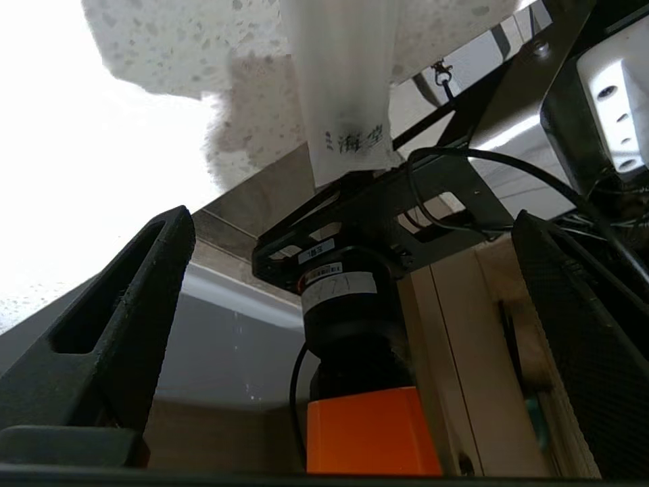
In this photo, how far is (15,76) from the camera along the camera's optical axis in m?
0.143

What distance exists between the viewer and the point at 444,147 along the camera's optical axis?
0.309 metres

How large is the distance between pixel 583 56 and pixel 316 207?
213 mm

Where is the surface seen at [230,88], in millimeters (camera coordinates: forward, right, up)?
(158, -34, 56)

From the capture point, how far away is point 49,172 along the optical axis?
0.182 m

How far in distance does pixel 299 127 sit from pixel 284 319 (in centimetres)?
82.2

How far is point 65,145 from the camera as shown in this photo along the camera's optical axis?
0.561ft

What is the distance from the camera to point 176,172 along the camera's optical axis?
0.192 meters

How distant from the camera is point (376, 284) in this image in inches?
15.17

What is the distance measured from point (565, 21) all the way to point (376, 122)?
0.699ft

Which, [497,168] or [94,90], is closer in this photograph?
[94,90]

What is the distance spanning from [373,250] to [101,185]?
0.839 ft

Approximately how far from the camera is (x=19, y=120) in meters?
0.158

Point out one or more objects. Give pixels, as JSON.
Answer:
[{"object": "clear sleeve", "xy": [345, 88]}]

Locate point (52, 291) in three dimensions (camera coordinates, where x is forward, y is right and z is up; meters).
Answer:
(0.268, -0.169, -0.030)

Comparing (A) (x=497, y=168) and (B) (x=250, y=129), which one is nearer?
(B) (x=250, y=129)

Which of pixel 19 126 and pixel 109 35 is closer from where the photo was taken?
pixel 109 35

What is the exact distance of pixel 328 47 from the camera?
0.456 ft
